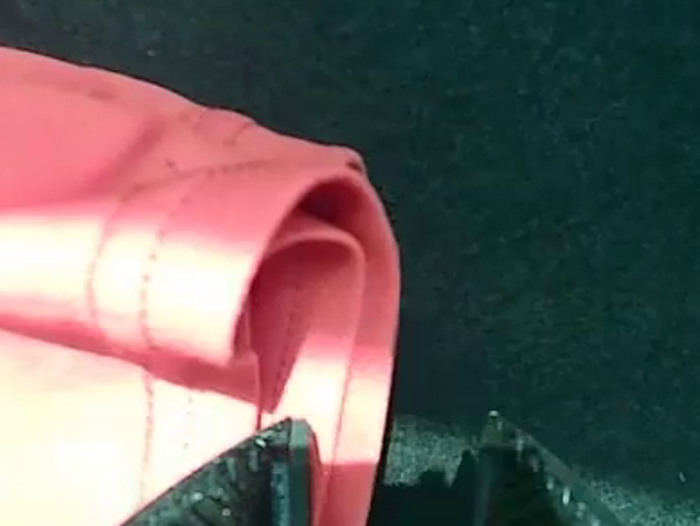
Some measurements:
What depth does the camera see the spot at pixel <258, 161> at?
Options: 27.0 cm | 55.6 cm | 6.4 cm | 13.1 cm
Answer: 13.1 cm
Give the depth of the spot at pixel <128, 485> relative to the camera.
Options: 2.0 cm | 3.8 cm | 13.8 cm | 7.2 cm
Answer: 13.8 cm
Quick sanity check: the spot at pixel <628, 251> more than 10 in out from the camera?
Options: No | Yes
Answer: No
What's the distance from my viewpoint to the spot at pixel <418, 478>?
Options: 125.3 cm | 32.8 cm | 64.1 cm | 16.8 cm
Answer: 16.8 cm
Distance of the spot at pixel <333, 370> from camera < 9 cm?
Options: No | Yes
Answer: No
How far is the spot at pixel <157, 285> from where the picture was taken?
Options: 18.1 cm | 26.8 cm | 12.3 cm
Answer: 12.3 cm
